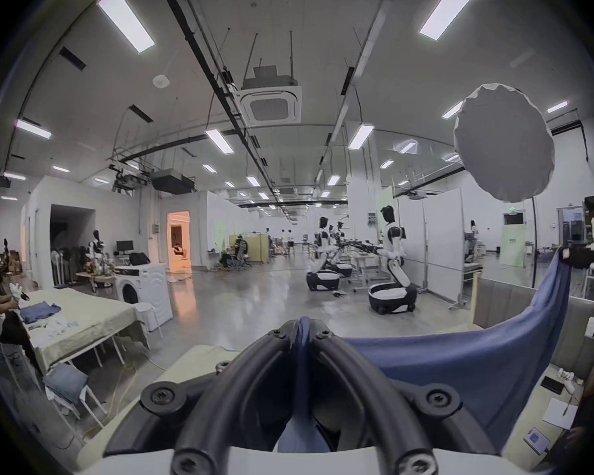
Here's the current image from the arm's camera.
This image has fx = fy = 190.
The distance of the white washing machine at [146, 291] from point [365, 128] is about 4.82 m.
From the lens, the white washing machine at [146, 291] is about 1.83 m away.
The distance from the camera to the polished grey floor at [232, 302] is 3.31 m.
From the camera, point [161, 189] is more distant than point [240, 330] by 3.47 m.
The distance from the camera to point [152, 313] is 1.79 m.
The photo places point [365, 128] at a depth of 3.49 m.
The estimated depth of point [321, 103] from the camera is 4.94 m.
